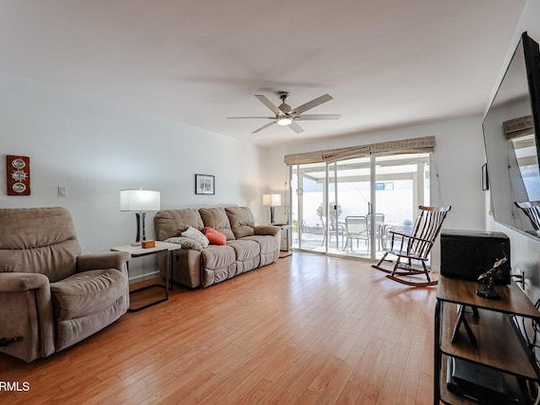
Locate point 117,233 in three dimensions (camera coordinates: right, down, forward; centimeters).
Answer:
(-203, 42, 329)

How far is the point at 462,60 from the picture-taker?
228 centimetres

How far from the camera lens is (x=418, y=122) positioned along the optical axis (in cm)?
412

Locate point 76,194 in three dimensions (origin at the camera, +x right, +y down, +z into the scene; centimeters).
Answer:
(-230, -9, 293)

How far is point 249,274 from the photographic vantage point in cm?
388

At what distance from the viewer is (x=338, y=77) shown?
8.38ft

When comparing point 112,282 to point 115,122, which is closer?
point 112,282

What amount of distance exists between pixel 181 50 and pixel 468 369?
113 inches

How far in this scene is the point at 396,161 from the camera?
4511 millimetres

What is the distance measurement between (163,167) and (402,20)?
3.40 m

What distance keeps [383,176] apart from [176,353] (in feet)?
13.8

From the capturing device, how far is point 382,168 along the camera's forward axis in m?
4.61

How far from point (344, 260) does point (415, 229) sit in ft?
4.72

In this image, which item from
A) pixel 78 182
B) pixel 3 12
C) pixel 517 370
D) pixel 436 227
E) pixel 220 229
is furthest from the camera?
pixel 220 229

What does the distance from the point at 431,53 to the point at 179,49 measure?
6.96ft

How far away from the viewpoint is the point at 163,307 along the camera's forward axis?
2.70 m

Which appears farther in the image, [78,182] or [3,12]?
[78,182]

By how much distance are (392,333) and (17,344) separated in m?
2.89

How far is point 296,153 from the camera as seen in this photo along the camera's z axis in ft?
18.2

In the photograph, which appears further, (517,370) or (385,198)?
(385,198)

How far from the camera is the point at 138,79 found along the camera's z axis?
2.57 metres

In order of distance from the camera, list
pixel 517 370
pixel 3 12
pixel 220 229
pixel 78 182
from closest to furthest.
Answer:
pixel 517 370, pixel 3 12, pixel 78 182, pixel 220 229

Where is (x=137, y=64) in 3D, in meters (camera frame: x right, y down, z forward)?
(-1.23, -1.27, 2.29)
